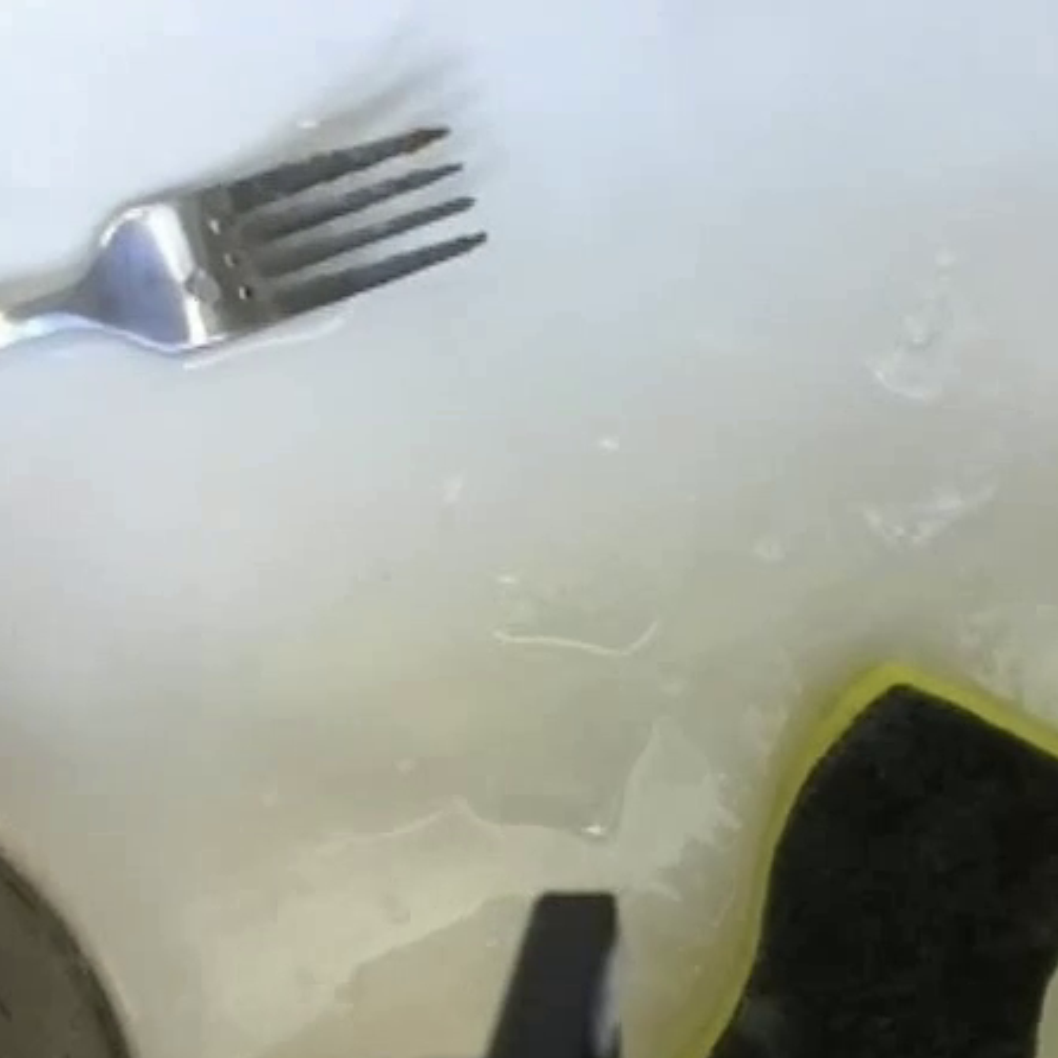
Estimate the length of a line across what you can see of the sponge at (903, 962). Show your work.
True span ≈ 6.8 cm
Edge pixels: (759, 895), (1037, 1024)
Span in the image = √((1037 - 759)² + (1024 - 895)²) = 306 px
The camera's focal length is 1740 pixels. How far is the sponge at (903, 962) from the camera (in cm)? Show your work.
Depth = focal length · true span / span in the image = 1740 · 6.8 / 306 = 38.7 cm
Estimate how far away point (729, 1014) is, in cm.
36.9
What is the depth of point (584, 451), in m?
0.35
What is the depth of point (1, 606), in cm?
34.0
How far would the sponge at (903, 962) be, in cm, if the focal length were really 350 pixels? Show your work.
Depth = focal length · true span / span in the image = 350 · 6.8 / 306 = 7.8 cm
